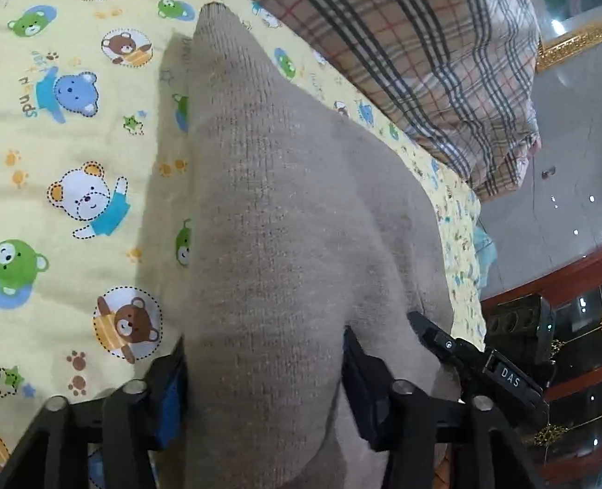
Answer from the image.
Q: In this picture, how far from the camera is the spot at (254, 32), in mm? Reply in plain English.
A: The spot at (254, 32) has a depth from the camera of 200 mm.
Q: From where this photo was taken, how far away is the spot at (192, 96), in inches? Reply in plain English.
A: The spot at (192, 96) appears at a camera distance of 4.8 in.
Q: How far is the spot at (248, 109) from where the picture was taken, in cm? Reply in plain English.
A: The camera sees the spot at (248, 109) at a depth of 10.9 cm.
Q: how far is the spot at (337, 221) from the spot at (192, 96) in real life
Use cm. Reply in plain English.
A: Measured in 3D, the distance from the spot at (192, 96) to the spot at (337, 221) is 9.4 cm.
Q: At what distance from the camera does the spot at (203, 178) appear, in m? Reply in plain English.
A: From the viewpoint of this photo, the spot at (203, 178) is 0.106 m away.
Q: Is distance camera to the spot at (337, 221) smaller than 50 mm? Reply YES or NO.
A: NO
